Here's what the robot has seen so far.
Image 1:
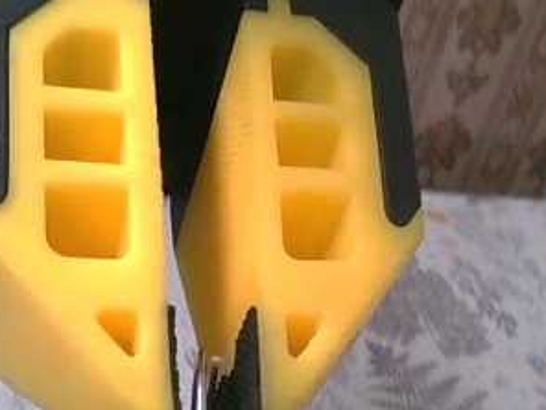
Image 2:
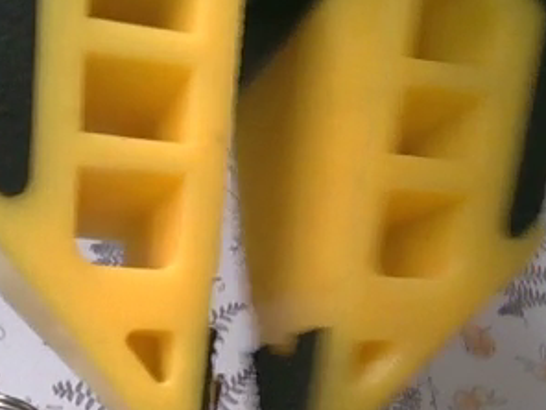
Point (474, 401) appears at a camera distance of thirty-seven centimetres.
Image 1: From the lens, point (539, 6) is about seventy-six centimetres away.
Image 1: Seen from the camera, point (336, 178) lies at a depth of eleven centimetres.
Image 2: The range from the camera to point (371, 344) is nine centimetres.
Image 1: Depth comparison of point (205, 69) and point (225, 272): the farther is point (205, 69).
